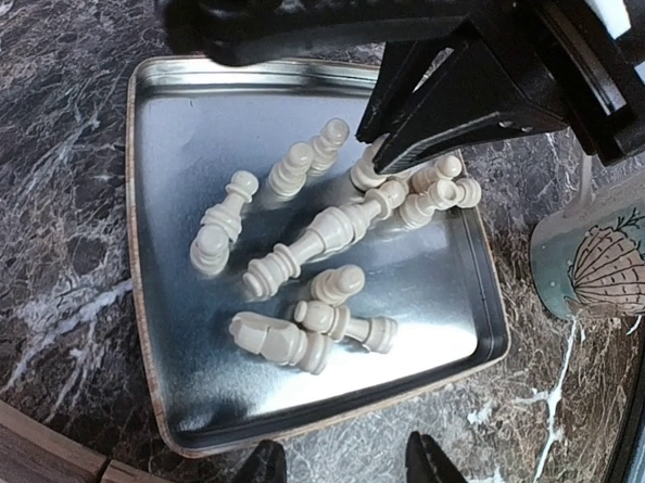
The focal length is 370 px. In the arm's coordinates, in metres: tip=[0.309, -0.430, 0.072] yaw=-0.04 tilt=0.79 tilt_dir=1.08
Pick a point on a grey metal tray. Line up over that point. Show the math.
Grey metal tray: pixel (206, 119)
Spot straight below the gripper: (299, 427)
Offset right in the image ≈ -0.044 m
Offset up in the image ≈ 0.131 m
Image right, in the arm's axes = (cos(yaw), sin(yaw)) = (cos(-0.04), sin(-0.04)) = (0.999, -0.040)
Image up, in the arm's axes = (-sin(yaw), cos(yaw)) = (0.040, 0.999)
Move = offset right × image right + offset up × image up = -0.044 × (0.999, -0.040) + 0.131 × (0.040, 0.999) = (-0.039, 0.133) m
Target = tip + move = (0.309, -0.430) + (-0.039, 0.133) = (0.270, -0.297) m
Length of the move = √((-0.039)² + 0.133²) = 0.139 m
Lined up already (within 0.02 m)? 0.139 ≥ 0.02, so no
